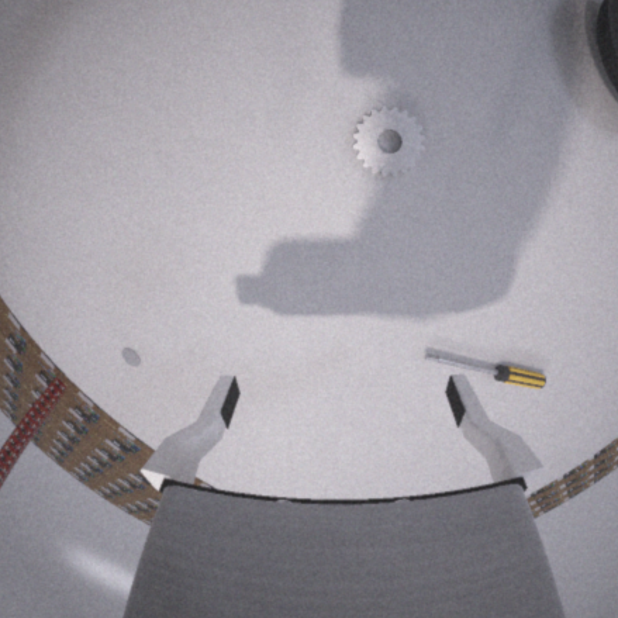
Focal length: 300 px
Query: Checking: how far is the screwdriver at (499, 372) from my camera right now? Answer in a sentence.
Result: It's 20 centimeters away.
Query: How far into the scene is the spot at pixel (111, 259), counting from the camera? Tell me briefly.
Result: Close to 19 centimeters.
Query: depth from camera for the coin at (131, 356)
Tell me briefly.
Result: 24 centimeters, roughly.
Query: What distance separates the spot at pixel (470, 354) from the camera? Tell me briefly.
Result: 21 centimeters.
Query: camera to the spot at pixel (368, 24) longer than camera to the spot at pixel (4, 263)? Reply YES or NO.
Result: NO
Query: Please identify which of the spot at pixel (392, 93) and the spot at pixel (413, 314) is nearest the camera. Answer in a sentence.
Result: It looks like the spot at pixel (392, 93) is nearer.
Query: Tell me how far it is between the coin at (131, 356) and the screwdriver at (499, 372). Answer in a sentence.
Result: I get 31 centimeters.
Query: Give the depth of the gear at (400, 128) relative to the camera. Answer in a sentence.
Result: I'd estimate 13 centimeters.
